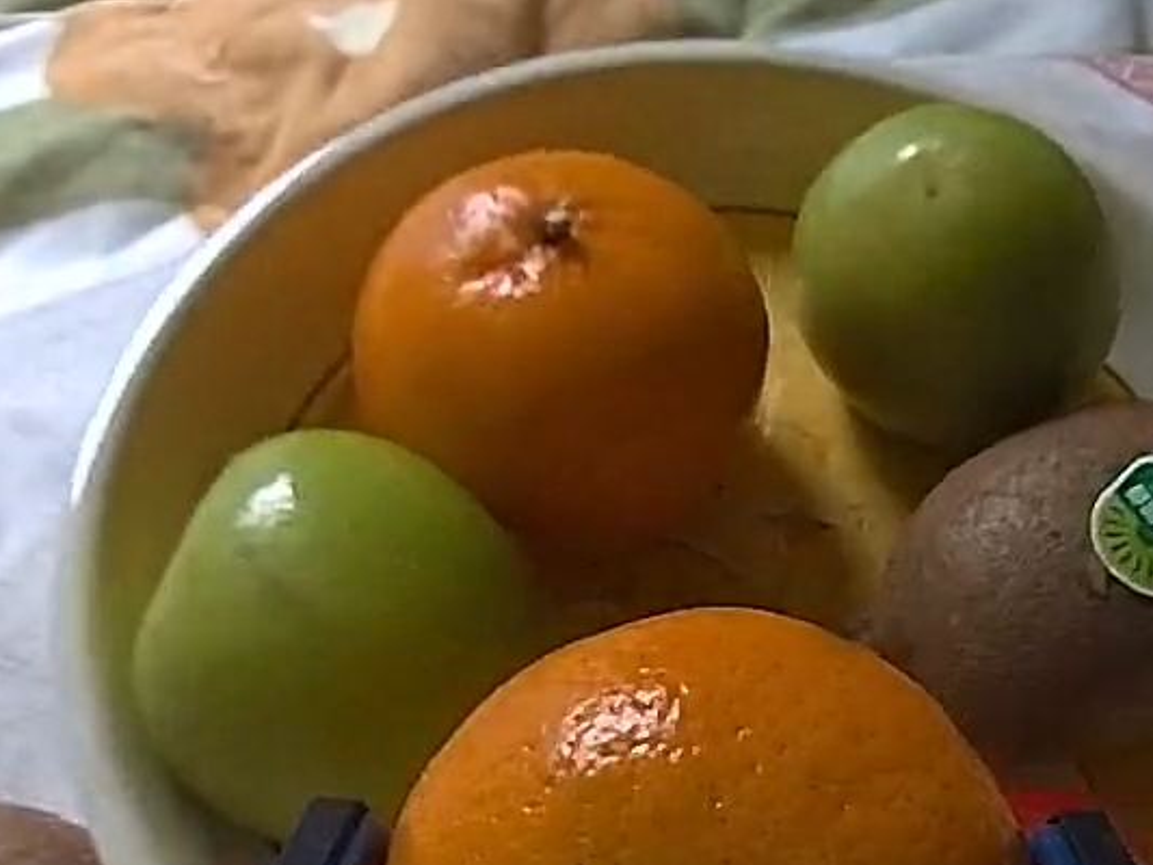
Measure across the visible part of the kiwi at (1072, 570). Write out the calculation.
Physical span ≈ 4.5 cm
Edges: (1017, 432), (1138, 736)
Span in pixels = √((1138 − 1017)² + (736 − 432)²) = 327 px
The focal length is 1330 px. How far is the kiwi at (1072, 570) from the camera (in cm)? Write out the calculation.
Depth = focal length × physical span ÷ span in pixels = 1330 × 4.5 ÷ 327 = 18.3 cm
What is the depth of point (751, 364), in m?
0.192
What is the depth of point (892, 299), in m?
0.193
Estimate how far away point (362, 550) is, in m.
0.153
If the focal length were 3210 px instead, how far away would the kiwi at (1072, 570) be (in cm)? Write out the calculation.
Depth = focal length × physical span ÷ span in pixels = 3210 × 4.5 ÷ 327 = 44.2 cm
